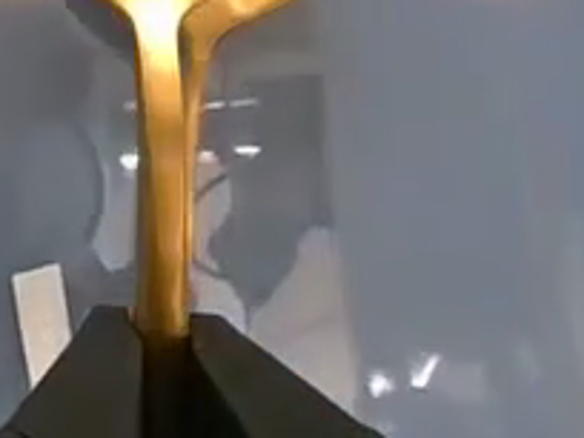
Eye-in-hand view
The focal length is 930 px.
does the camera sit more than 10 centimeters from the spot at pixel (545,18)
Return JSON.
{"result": true}
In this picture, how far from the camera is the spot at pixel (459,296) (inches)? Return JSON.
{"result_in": 8.0}
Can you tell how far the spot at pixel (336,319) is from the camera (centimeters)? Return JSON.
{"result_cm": 19.2}
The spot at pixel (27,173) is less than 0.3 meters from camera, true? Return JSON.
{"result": true}
